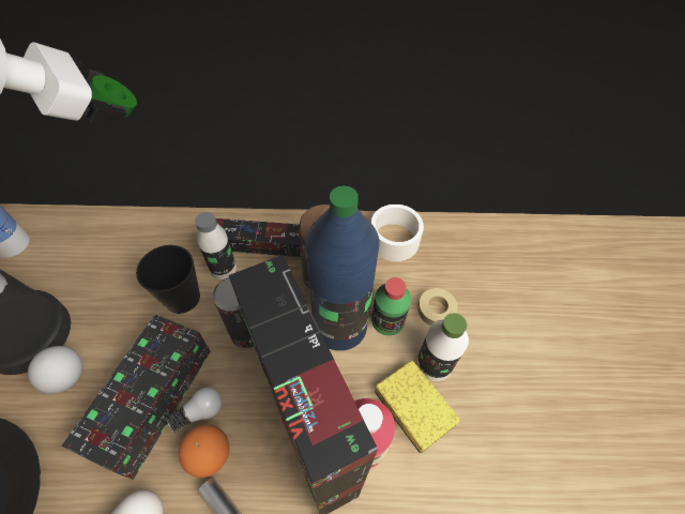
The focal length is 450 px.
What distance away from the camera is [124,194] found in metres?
2.011

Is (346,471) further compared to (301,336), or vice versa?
(301,336)

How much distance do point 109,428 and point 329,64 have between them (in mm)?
2398

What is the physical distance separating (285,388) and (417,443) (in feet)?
1.059

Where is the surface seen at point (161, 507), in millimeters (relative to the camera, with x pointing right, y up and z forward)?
(-223, -307, 559)

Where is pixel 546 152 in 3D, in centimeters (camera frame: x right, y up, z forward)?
(99.0, 50.7, 220.6)

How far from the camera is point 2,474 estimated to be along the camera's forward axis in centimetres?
59.9

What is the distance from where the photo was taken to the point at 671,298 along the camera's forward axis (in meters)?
0.771

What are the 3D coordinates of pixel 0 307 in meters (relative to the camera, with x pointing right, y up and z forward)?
(-0.442, -0.066, 0.587)

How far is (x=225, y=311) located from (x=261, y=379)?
0.466ft

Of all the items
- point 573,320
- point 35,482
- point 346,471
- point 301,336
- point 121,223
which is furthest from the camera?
point 121,223

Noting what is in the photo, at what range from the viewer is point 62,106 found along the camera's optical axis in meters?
0.579

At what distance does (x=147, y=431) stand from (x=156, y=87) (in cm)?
228.3

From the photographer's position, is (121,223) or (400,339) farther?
(121,223)

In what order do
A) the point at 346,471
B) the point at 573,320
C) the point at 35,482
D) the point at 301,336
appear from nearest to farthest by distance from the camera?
the point at 346,471
the point at 301,336
the point at 35,482
the point at 573,320

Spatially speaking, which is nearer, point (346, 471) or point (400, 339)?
point (346, 471)

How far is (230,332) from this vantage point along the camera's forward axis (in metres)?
0.664

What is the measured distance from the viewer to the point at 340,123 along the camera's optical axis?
2.296 meters

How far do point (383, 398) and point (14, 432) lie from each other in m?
0.503

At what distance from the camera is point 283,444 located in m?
0.630

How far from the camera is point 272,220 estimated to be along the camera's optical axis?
0.849 m

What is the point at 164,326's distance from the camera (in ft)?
2.125

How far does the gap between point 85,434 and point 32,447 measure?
101 millimetres
